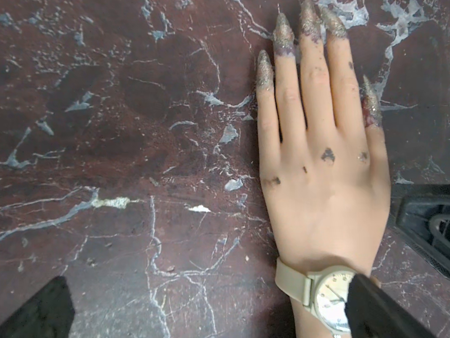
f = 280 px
**If I want the fingers aimed exactly at the watch at (319, 290), how do I shift them without going forward? Roughly is fine.**
6 centimetres right and 6 centimetres down

